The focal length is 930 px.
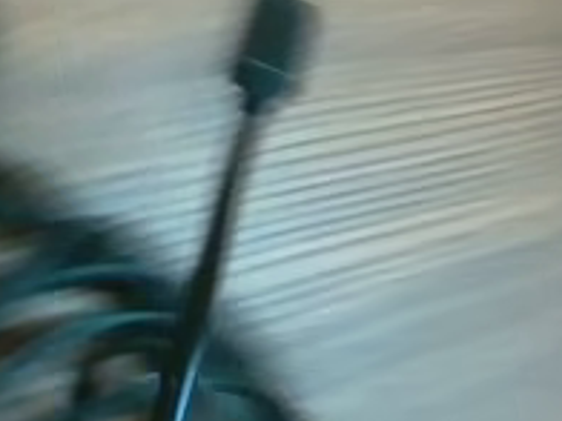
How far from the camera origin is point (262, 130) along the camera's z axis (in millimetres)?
199

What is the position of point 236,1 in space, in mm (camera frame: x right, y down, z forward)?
(-10, -44, 201)

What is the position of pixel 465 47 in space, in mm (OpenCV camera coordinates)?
(48, -43, 260)

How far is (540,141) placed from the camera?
27.9 centimetres

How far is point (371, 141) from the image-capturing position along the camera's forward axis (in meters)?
0.23

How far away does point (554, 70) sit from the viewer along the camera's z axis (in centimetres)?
29.1

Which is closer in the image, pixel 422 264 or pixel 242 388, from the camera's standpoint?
pixel 242 388

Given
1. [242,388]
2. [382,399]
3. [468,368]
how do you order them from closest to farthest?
1. [242,388]
2. [382,399]
3. [468,368]

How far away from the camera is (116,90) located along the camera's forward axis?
0.17 m

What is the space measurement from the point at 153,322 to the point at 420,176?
94mm

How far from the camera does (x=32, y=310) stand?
15.4 cm

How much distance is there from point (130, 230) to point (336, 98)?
6.8 cm

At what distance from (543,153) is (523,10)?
4.2 cm

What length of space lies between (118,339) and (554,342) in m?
0.15

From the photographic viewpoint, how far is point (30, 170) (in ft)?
0.52

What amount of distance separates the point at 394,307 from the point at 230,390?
58 mm

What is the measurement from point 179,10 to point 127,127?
0.03 m

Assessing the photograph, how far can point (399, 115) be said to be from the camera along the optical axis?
23.5cm

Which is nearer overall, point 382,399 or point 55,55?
point 55,55

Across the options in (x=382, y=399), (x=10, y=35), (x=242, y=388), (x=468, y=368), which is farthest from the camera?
(x=468, y=368)

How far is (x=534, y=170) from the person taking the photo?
274 millimetres

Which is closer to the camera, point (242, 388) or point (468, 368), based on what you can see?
point (242, 388)

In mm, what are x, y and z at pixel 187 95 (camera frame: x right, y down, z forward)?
(-19, -23, 187)
